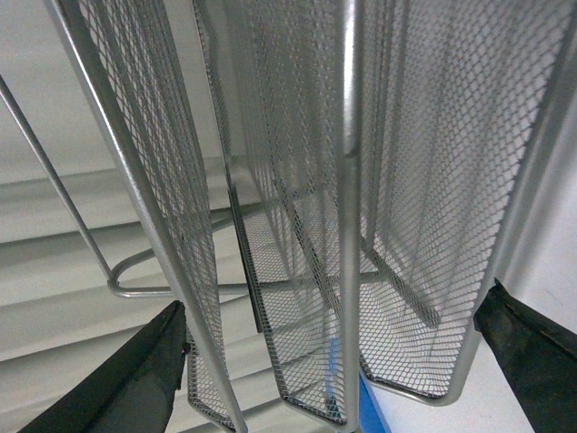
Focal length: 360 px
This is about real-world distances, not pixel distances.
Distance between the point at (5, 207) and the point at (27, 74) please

15.3 cm

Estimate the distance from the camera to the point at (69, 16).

7.8 cm

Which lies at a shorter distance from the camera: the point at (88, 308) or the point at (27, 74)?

the point at (27, 74)

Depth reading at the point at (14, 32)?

32.9 cm

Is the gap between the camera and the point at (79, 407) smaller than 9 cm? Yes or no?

yes

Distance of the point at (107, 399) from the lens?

6.5 cm

